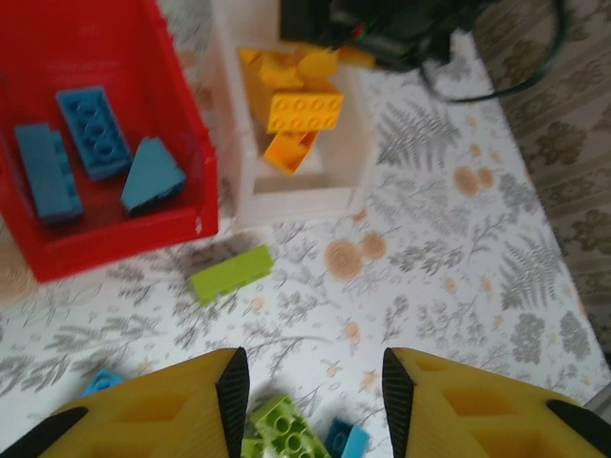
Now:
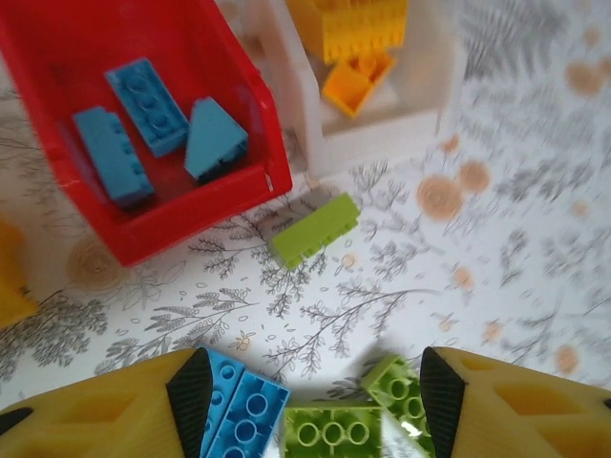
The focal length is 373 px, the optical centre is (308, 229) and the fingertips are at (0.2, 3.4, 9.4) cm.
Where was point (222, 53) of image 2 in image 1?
[177, 106]
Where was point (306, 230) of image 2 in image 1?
[224, 271]
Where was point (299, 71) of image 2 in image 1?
[242, 136]
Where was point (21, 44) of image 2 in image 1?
out of view
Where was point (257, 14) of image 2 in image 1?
[212, 73]
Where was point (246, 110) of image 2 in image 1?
[190, 157]
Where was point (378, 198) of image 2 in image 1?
[292, 252]
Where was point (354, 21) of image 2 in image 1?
[298, 104]
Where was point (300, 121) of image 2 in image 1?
[236, 175]
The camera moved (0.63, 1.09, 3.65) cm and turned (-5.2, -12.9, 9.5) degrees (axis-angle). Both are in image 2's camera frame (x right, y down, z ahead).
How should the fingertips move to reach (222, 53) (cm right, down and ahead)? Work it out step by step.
Same point in image 1: (177, 106)
Lens distortion: small
Without the rotation = (177, 106) rotated by (5.2, 12.9, -9.5) degrees = (243, 92)
Disparity in y = 92 - 53 = 39 px
Pixels from centre = 92 - 229 = -137 px
Depth = (focal length * move down - pixels from centre * move ahead) / disparity = (373 * 1.09 - (-137) * 3.65) / 39 = (406.57 - (-500.05)) / 39 = 906.62 / 39 = 23.2 cm
Right of the camera = (x - centre x) * depth / focal length = (222 - 308) * 23.2 / 373 = -5.3 cm
Down from the camera = (y - centre y) * depth / focal length = (53 - 229) * 23.2 / 373 = -10.9 cm
Offset = (right, down, depth) - fingertips = (-5.3, -10.9, 23.2) - (0.2, 3.4, 9.4) = (-5.5, -14.3, 13.8) cm
Would closing now pinch that exact spot? no
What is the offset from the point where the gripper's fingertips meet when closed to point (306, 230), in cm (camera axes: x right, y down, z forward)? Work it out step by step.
Same point in image 1: (224, 271)
Lens distortion: small, but there's too little parallax to triangulate reliably
Estimated depth: about 24.8 cm
Right of the camera = (x - centre x) * depth / focal length = (306 - 308) * 24.8 / 373 = -0.1 cm
Down from the camera = (y - centre y) * depth / focal length = (230 - 229) * 24.8 / 373 = 0.1 cm
Offset = (right, down, depth) - fingertips = (-0.1, 0.1, 24.8) - (0.2, 3.4, 9.4) = (-0.3, -3.3, 15.4) cm
Would closing now pinch that exact spot? no
